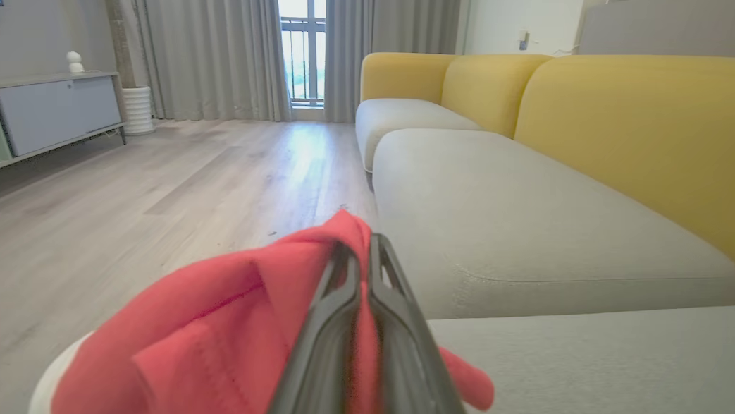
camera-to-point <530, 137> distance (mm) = 1410
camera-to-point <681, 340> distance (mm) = 352
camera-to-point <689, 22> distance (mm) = 1057
